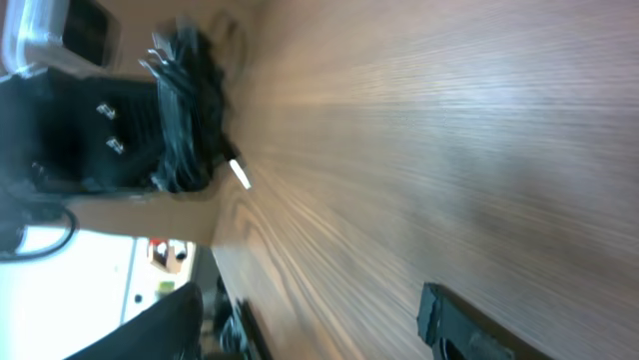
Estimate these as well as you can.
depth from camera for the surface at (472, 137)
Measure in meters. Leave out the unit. 0.217
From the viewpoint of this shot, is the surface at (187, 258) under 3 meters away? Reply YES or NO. YES.
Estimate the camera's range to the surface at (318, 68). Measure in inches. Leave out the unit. 18.2
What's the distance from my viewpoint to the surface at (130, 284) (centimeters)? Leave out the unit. 218.4
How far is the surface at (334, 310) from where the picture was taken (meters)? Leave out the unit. 0.328
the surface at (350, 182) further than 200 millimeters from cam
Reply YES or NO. YES.
